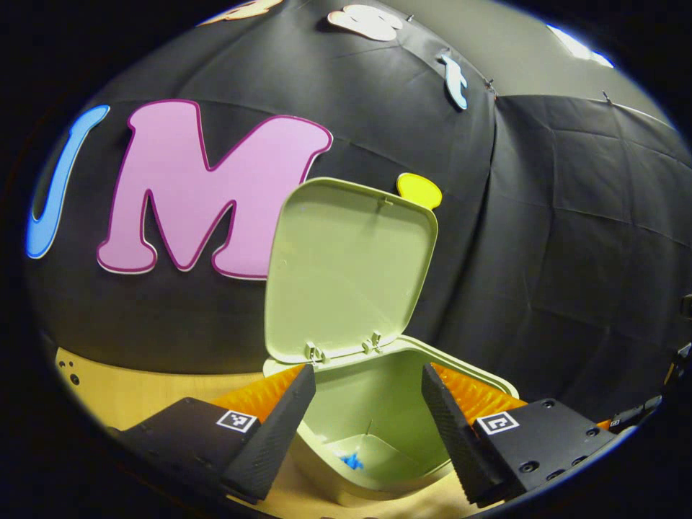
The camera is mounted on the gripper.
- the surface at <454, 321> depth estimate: 755 mm
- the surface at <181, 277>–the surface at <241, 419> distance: 332 mm
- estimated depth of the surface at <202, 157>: 275 mm
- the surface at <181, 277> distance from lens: 305 mm
